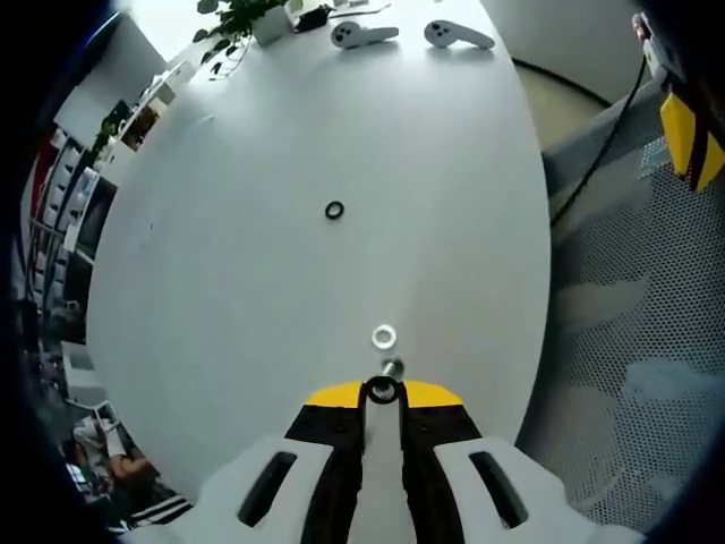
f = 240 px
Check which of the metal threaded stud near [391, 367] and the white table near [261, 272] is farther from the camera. the white table
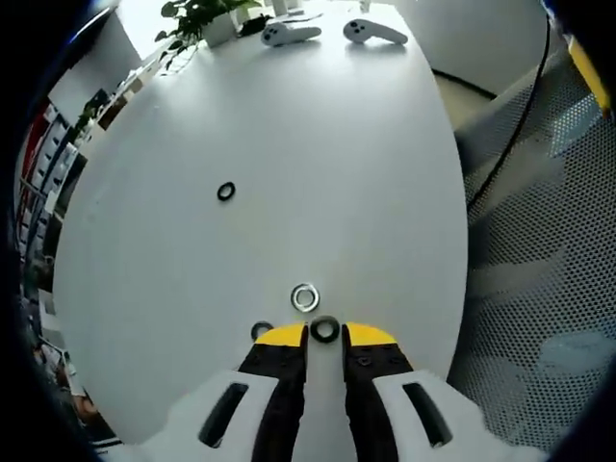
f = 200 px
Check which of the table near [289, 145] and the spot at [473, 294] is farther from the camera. the table near [289, 145]
